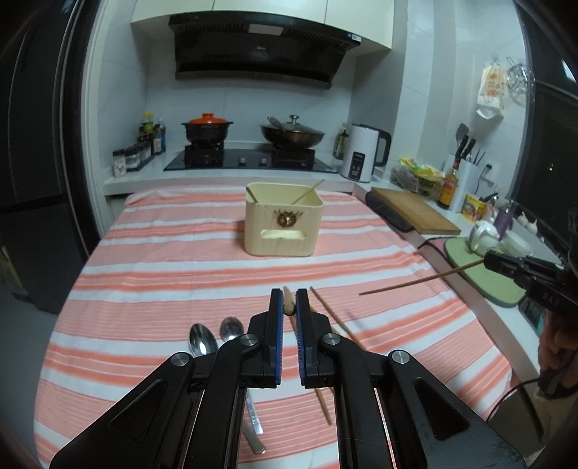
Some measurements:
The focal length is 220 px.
(1) In terms of depth, which comes first from the camera: the point at column 207, row 112 or the point at column 166, row 259?
Solution: The point at column 166, row 259.
(2) Taking 80 inches as the threshold, is the point at column 276, row 117 beyond it from the camera? (yes/no)
Solution: No.
(3) Given 50 inches, is the point at column 470, row 194 nearer the camera than that? (yes/no)
Solution: Yes.
(4) Is it the point at column 262, row 107 or the point at column 263, row 169 that's closer to the camera?
Solution: The point at column 263, row 169.
